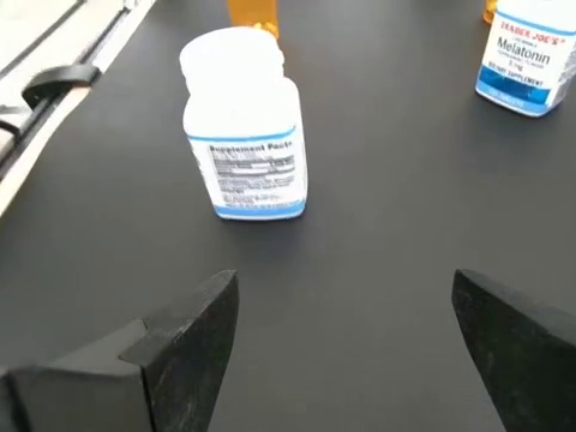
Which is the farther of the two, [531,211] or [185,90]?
[185,90]

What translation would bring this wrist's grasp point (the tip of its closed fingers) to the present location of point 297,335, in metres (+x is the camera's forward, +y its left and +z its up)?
(0.055, 0.012, -0.031)

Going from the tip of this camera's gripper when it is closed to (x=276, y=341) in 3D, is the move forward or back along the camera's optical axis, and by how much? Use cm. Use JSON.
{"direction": "forward", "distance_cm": 5.5}

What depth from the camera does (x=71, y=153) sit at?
26.6cm

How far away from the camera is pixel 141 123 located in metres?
0.28

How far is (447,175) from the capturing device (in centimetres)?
21.3

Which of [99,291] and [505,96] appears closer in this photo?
[99,291]

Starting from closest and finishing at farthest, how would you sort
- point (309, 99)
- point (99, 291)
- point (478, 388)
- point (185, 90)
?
point (478, 388) < point (99, 291) < point (309, 99) < point (185, 90)

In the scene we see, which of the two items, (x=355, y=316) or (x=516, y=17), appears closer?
(x=355, y=316)

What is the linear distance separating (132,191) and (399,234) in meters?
0.15

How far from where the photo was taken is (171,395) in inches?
2.63

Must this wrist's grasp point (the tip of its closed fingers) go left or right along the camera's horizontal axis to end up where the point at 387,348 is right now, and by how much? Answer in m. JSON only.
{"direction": "right", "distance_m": 0.024}

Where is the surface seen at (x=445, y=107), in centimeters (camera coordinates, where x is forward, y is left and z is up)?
(25.5, -10.6, 7.3)

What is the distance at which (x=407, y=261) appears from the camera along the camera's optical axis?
181 mm

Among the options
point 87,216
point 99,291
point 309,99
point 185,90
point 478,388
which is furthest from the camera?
point 185,90

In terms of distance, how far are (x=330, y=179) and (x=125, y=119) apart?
16.2 cm

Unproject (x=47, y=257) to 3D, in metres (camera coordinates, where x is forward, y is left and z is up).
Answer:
(0.208, 0.125, -0.022)

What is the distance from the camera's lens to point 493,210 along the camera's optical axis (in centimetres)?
19.4

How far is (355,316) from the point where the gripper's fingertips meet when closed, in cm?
6.4

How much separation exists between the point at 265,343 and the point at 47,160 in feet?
0.66

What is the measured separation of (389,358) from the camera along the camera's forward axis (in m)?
0.15

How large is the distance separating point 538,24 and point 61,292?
0.28 m

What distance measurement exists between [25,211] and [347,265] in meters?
0.19

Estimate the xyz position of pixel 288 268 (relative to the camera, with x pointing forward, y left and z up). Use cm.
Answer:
(18.6, -0.1, -2.5)

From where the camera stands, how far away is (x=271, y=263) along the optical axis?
0.19 metres

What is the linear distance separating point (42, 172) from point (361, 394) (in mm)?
235

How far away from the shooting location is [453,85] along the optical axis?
26.9cm
